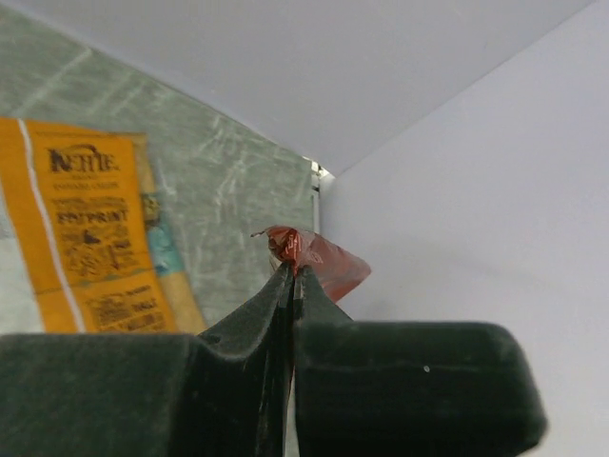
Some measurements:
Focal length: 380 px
- the surface at 445,94 to the surface at 142,278 straight line: 41 cm
- foreground pick, the surface at 88,49 vs the surface at 311,228: The surface at 88,49
- depth at the surface at 445,94: 48 cm
- the surface at 475,241 distance from lens: 39 cm
- measured depth of the surface at 142,278: 34 cm
